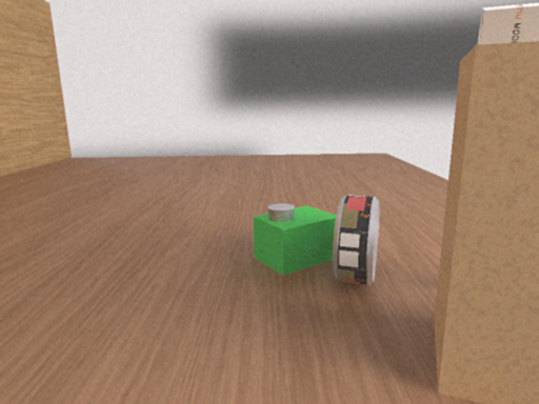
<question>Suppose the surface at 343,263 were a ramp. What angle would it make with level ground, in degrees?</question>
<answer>77 deg</answer>
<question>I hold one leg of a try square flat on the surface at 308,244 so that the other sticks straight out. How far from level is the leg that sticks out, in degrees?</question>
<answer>0 deg</answer>
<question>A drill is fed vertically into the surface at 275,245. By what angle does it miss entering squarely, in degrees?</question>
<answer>90 deg</answer>
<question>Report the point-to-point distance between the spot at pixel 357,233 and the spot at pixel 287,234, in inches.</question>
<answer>3.2 in</answer>
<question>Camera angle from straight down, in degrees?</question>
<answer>76 deg</answer>
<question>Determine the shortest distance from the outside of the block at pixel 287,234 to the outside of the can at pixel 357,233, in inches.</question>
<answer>0.5 in</answer>
